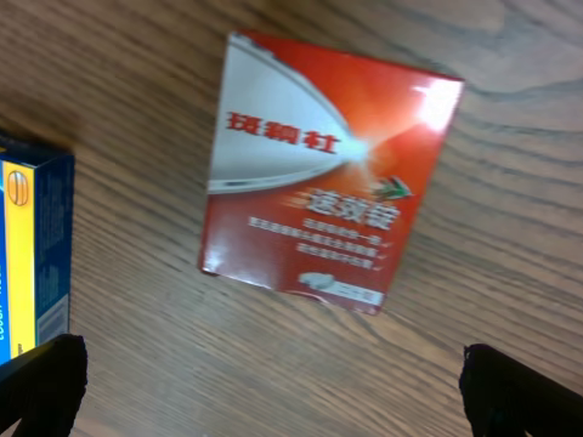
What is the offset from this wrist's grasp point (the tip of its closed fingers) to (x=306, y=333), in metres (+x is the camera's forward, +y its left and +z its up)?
(0.096, -0.013, -0.022)

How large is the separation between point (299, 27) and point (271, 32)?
0.034ft

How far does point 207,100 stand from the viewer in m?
0.155

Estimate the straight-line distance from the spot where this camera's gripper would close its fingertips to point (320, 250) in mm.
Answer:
55

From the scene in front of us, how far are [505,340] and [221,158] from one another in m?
0.150

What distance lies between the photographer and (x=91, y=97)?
0.158 metres

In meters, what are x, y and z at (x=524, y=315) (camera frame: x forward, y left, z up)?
(0.176, -0.101, -0.042)

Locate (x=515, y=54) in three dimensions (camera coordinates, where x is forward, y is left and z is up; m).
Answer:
(0.139, -0.077, 0.057)

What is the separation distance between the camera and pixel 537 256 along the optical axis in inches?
6.51

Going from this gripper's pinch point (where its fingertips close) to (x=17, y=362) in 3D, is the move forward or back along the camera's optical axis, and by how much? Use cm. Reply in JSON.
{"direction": "back", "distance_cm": 2.3}

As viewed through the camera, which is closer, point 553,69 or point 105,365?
point 553,69

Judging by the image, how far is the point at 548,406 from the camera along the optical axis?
7.0cm

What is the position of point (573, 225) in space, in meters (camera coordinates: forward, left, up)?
(0.159, -0.111, -0.003)

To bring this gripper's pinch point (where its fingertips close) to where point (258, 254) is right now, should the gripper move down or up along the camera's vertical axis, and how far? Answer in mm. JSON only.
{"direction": "up", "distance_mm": 21}

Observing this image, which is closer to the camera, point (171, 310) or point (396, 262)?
point (396, 262)

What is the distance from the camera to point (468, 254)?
16.8 cm

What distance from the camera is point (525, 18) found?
135 mm

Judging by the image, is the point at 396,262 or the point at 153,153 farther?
the point at 153,153

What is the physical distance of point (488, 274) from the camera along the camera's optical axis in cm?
17.1

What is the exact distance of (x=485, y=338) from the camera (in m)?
0.182

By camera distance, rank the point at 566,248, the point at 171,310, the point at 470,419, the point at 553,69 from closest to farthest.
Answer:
the point at 470,419 < the point at 553,69 < the point at 566,248 < the point at 171,310

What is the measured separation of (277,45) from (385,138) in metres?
0.044

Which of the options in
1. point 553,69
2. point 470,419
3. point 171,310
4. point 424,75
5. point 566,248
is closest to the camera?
point 470,419

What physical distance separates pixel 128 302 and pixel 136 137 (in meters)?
0.085

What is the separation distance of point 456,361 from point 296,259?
102mm

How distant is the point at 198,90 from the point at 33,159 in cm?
7.1

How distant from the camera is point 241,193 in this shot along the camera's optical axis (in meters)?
0.139
